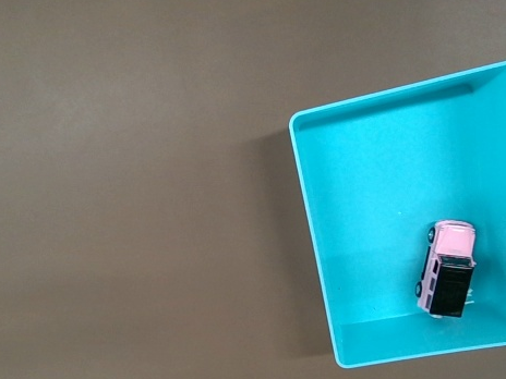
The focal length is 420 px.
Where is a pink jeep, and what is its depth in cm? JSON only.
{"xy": [448, 268], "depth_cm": 52.8}
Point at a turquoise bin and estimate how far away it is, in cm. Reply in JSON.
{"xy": [399, 159], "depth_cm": 54.9}
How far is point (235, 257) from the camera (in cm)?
61.4
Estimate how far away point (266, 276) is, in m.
0.616
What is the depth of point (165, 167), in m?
0.589
